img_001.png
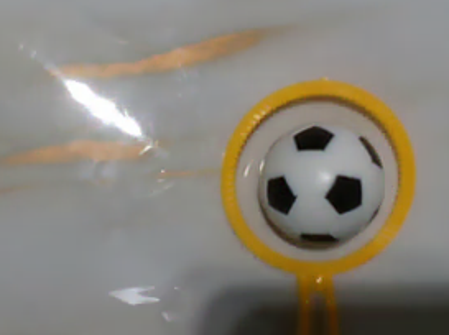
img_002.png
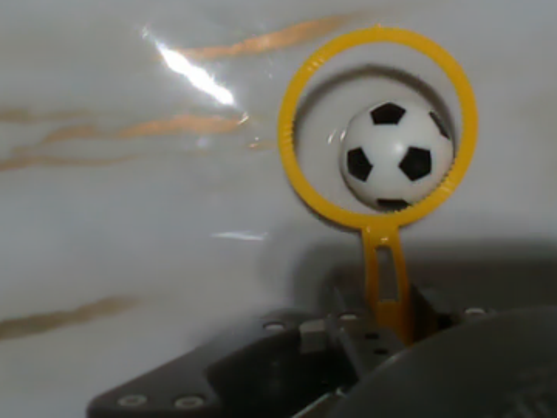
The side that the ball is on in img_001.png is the right.
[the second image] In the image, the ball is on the right.
